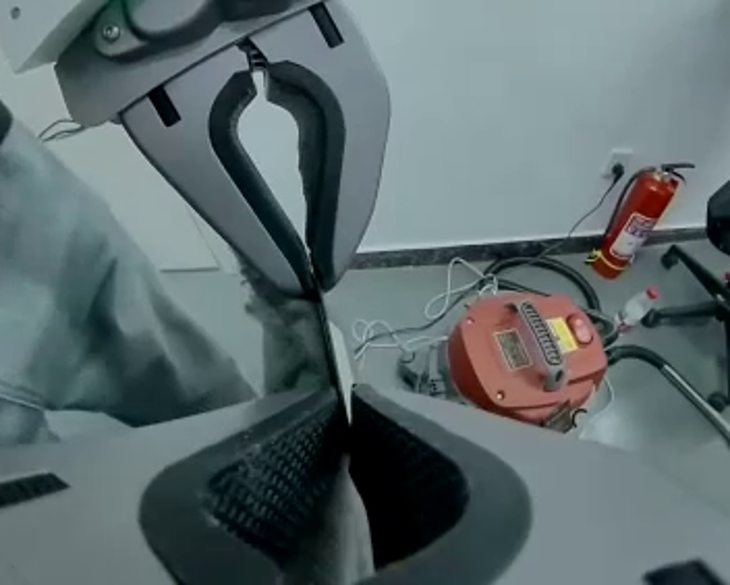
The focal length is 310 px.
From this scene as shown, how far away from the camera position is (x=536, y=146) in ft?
2.479

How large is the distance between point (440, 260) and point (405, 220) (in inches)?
8.74

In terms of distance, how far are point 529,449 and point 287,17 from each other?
153mm

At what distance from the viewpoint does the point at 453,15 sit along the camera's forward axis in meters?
0.495

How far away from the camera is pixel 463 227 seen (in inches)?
39.92

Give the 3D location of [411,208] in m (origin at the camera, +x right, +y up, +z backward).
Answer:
(0.147, 0.257, -0.943)

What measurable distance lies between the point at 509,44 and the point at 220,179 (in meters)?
0.767

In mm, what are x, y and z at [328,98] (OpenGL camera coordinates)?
(-14, 76, -107)

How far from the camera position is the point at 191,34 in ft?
0.240

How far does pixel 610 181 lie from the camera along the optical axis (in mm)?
841

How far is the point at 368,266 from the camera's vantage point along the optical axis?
1135mm

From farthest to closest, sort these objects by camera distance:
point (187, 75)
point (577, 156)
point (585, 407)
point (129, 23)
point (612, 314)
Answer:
point (612, 314)
point (577, 156)
point (585, 407)
point (187, 75)
point (129, 23)

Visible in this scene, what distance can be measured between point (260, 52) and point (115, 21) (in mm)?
54

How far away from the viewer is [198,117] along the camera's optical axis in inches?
3.68

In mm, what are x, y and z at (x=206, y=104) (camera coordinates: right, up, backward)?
(-58, 67, -92)

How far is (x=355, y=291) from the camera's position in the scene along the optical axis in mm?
1091

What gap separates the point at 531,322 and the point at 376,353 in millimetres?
564

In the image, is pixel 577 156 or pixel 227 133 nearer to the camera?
pixel 227 133

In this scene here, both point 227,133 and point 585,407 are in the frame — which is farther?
point 585,407

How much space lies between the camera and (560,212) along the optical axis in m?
0.956

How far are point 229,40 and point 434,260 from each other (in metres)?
1.075

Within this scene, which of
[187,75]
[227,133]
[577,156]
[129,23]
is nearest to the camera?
[129,23]
